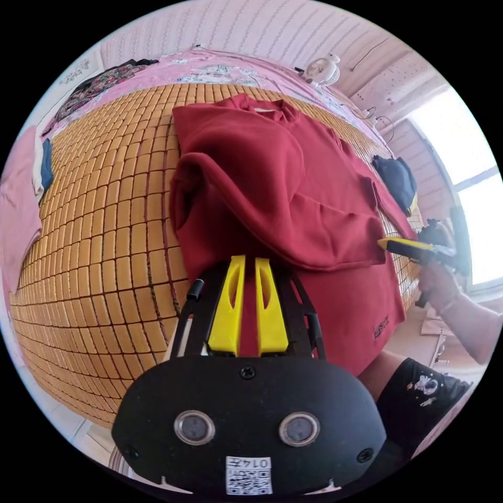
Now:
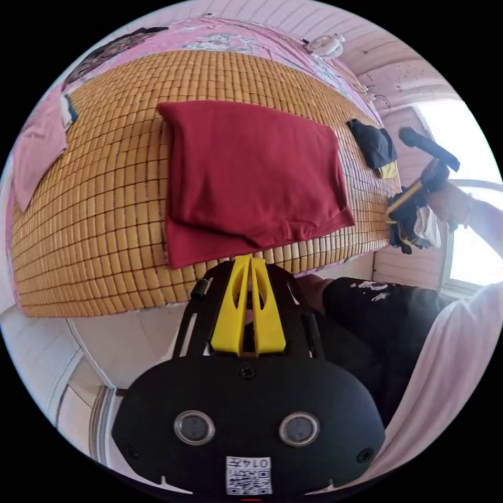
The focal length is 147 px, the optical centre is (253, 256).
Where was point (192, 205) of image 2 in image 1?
hidden
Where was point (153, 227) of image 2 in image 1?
hidden
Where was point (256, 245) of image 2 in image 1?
hidden
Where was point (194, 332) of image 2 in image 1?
on the gripper
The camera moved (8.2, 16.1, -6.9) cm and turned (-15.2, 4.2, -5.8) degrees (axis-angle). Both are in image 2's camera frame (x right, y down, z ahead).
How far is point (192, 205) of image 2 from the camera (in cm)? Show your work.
In image 1: hidden, so can't triangulate
Estimated depth ≈ 22.5 cm
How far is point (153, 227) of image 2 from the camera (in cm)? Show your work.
In image 1: hidden, so can't triangulate
Estimated depth ≈ 23.1 cm
